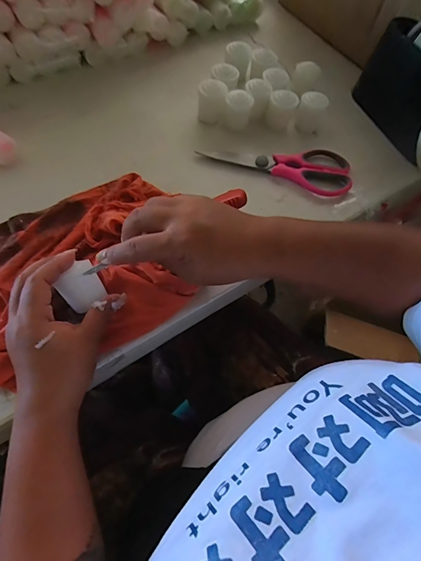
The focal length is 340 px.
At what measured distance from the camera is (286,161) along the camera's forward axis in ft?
1.495

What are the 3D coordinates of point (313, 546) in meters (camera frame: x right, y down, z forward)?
(0.055, 0.142, 0.183)

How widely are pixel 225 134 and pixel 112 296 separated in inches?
12.20

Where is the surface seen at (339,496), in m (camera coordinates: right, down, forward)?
(0.073, 0.123, 0.194)

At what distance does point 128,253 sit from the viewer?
26.9cm

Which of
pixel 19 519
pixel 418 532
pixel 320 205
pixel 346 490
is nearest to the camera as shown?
pixel 418 532

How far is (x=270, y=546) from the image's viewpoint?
0.188m

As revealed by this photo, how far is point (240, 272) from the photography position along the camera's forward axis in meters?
0.278

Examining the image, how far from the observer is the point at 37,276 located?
280mm

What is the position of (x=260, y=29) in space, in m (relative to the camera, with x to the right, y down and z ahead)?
(0.093, -0.464, 0.633)

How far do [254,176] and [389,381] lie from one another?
0.300m

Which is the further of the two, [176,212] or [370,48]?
[370,48]

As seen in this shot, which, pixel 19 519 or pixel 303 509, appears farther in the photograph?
pixel 19 519

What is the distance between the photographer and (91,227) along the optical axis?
373 millimetres

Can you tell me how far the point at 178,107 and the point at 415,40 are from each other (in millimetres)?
328

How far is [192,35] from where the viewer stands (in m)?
0.598

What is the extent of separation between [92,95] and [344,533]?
1.928ft

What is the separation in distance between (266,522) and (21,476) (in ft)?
0.590

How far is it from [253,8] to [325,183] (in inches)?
15.46

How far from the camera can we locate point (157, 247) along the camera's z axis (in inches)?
10.39

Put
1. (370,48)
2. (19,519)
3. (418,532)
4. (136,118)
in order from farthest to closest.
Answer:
(370,48) → (136,118) → (19,519) → (418,532)

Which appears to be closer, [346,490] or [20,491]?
[346,490]

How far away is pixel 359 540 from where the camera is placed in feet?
0.578
